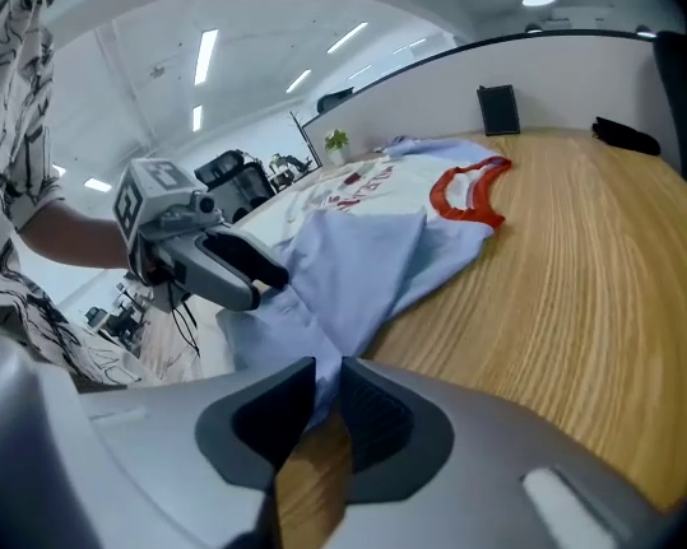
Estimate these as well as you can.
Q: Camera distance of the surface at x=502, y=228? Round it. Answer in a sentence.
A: From where the picture was taken, the surface at x=502, y=228 is about 14cm away.
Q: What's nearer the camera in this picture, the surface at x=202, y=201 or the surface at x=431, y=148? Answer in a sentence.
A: For the surface at x=202, y=201 versus the surface at x=431, y=148, closer to the camera is the surface at x=202, y=201.
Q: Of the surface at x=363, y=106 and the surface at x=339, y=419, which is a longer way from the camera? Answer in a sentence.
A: Out of the surface at x=363, y=106 and the surface at x=339, y=419, the one further from the camera is the surface at x=363, y=106.
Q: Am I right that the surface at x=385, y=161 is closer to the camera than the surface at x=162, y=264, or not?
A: nope
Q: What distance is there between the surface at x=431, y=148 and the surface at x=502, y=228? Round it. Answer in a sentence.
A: The distance from the surface at x=431, y=148 to the surface at x=502, y=228 is 35cm.
